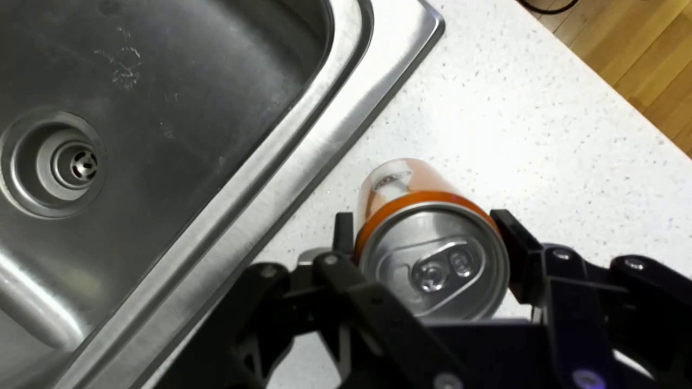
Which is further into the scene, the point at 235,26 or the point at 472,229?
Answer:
The point at 235,26.
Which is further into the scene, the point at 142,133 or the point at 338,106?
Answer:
The point at 142,133.
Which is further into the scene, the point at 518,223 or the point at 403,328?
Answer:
The point at 518,223.
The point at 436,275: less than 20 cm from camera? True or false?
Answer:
True.
